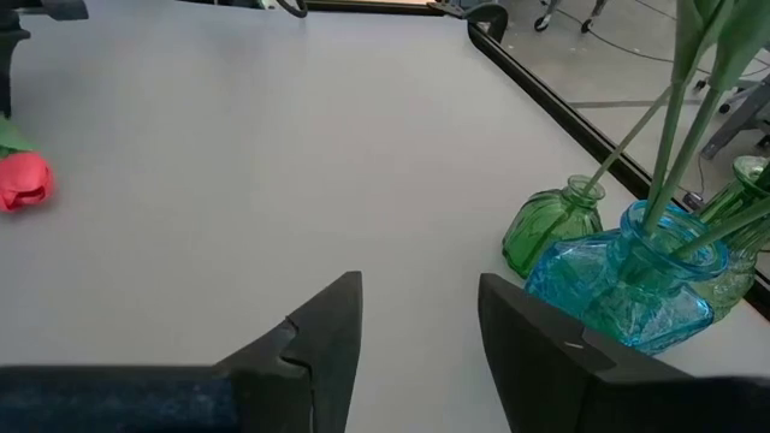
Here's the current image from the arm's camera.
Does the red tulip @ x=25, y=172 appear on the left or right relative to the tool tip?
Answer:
left
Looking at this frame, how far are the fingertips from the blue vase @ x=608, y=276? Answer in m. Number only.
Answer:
0.128
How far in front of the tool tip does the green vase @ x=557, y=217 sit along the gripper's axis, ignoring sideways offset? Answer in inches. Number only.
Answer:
6.6
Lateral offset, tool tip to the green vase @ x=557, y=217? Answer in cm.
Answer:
right by 11.4
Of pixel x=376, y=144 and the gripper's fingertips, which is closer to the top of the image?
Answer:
pixel x=376, y=144
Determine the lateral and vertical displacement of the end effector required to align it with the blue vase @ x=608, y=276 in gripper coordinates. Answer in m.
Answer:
right by 0.099, down by 0.038
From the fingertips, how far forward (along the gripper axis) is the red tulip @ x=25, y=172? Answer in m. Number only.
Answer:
0.163
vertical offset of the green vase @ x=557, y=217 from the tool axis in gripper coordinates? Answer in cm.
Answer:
down by 4.3
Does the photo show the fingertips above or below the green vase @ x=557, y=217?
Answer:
below
